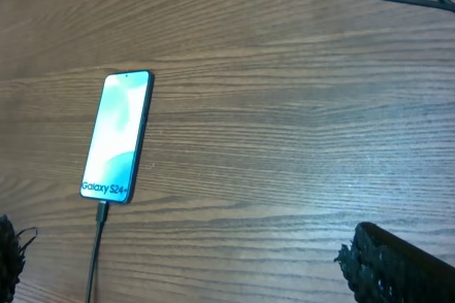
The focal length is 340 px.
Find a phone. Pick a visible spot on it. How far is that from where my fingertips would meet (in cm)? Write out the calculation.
Where the fingertips would meet: pixel (190, 238), depth ≈ 9.5 cm
Phone: pixel (117, 139), depth ≈ 39.5 cm
Forward = object depth - fingertip depth = 39.5 - 9.5 = 30.0 cm
Right of the fingertips ≈ -8.7 cm
Down from the fingertips ≈ -0.7 cm
Distance = sqrt(forward^2 + right^2 + down^2) = sqrt(30.0^2 + (-8.7)^2 + (-0.7)^2) = 31.2 cm
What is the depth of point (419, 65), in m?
0.272
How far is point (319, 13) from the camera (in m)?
0.330
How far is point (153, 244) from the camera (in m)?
0.337
